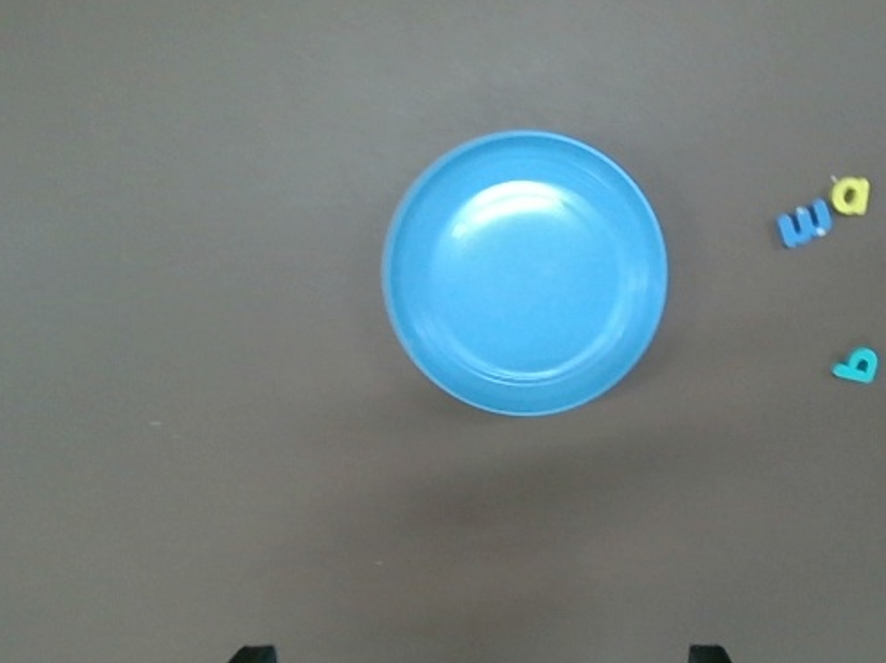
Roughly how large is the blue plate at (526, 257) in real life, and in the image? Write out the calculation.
True span ≈ 19.9 cm
Edges: (382, 273), (666, 273)
Apparent span = 666 − 382 = 284 px
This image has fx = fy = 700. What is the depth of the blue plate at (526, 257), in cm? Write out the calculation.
Depth = focal length × true span / apparent span = 700 × 19.9 / 284 = 49.0 cm
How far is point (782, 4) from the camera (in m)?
0.474
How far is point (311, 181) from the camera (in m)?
0.491
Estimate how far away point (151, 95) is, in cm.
47.4
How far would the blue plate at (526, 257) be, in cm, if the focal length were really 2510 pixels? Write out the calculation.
Depth = focal length × true span / apparent span = 2510 × 19.9 / 284 = 175.9 cm
